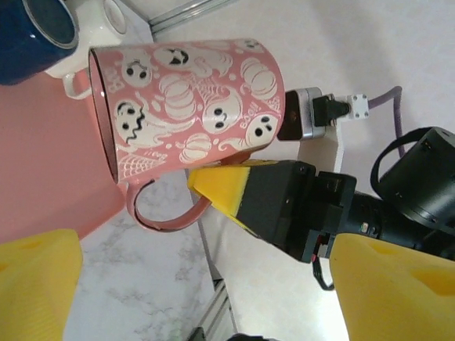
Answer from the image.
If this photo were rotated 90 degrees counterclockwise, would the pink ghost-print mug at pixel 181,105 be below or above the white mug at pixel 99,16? Above.
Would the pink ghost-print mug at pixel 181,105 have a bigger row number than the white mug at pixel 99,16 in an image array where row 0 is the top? Yes.
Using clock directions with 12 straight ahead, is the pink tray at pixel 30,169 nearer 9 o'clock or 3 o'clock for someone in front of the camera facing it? 3 o'clock.
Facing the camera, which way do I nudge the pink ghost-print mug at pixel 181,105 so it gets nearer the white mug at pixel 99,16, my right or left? Right.
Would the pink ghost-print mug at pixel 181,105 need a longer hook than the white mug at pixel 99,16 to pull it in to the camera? No.
